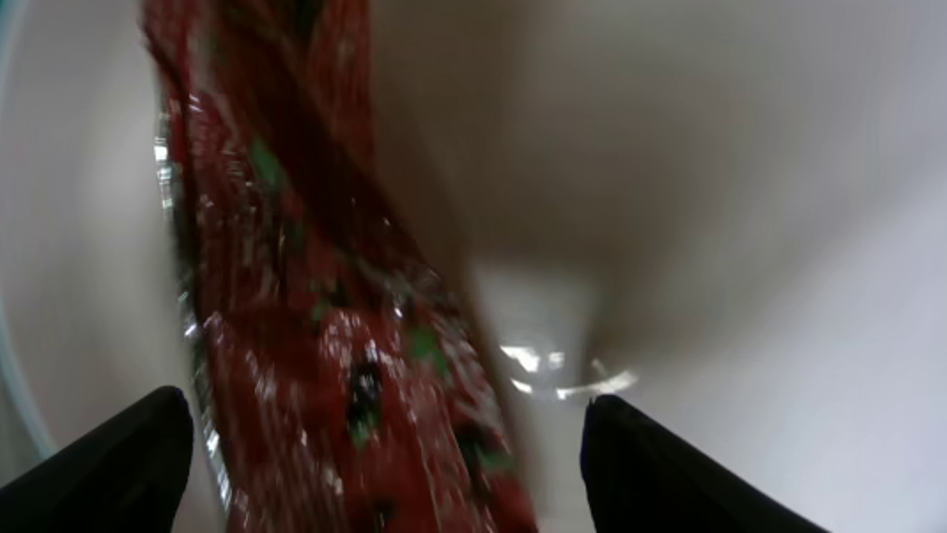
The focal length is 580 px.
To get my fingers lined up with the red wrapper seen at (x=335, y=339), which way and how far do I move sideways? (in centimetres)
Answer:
Left by 0.9 cm
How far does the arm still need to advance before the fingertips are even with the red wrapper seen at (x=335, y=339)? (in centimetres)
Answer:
About 1.2 cm
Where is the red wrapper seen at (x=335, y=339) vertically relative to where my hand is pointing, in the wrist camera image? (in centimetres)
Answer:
Up by 0.7 cm
